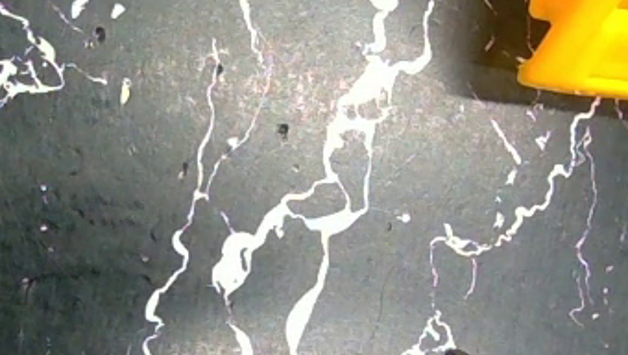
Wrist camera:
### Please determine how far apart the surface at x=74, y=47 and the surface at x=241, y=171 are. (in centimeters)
6.4 cm

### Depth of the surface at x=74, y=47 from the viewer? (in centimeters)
24.2 cm

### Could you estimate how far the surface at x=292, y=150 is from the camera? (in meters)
0.258 m

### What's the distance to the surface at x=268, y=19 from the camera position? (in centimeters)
25.5 cm

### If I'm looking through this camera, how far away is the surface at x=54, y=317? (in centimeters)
24.2 cm

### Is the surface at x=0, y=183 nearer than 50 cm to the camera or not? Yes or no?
Yes

